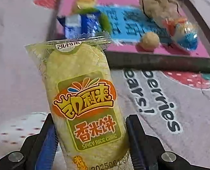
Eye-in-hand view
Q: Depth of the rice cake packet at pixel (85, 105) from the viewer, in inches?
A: 4.2 inches
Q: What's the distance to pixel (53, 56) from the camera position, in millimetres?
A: 109 millimetres
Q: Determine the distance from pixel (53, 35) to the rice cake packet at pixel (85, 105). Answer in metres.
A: 0.222 metres
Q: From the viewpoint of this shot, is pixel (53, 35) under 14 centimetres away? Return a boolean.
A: false
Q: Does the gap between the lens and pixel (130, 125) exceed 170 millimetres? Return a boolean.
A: false
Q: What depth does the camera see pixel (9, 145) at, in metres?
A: 0.193 metres
